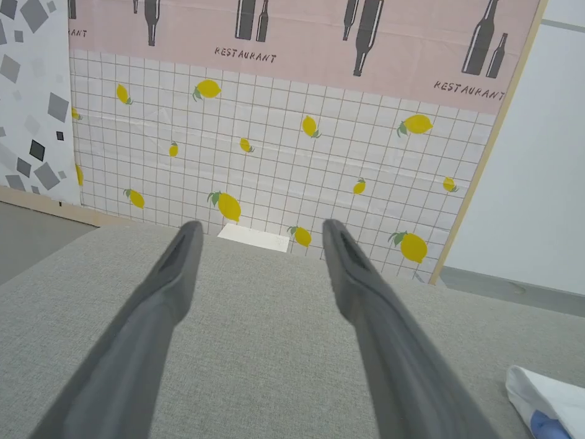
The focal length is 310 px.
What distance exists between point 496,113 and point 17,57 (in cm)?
145.9

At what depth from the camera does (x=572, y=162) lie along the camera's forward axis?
1051 millimetres

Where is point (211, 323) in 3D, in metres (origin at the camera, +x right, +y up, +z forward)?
(-0.087, -0.111, 0.319)

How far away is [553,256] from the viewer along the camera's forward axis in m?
1.178

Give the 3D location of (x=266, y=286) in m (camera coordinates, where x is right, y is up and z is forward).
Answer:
(-0.034, -0.086, 0.400)

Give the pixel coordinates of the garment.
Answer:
[579, 408]

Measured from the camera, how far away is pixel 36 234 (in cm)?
99.1

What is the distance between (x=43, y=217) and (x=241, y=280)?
3.836 ft

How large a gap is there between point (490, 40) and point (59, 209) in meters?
1.498

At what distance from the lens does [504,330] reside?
41.5 centimetres

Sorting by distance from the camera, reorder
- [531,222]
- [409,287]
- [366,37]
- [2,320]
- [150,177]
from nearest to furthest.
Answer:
[2,320] < [409,287] < [366,37] < [150,177] < [531,222]

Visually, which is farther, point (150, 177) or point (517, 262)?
point (517, 262)

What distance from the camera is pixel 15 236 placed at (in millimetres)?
960

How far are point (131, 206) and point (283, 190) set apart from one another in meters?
0.570

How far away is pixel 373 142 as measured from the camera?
35.21 inches

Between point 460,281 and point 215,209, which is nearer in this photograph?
point 215,209

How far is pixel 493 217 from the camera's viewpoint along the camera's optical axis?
1143 mm

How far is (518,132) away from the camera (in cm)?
102.9
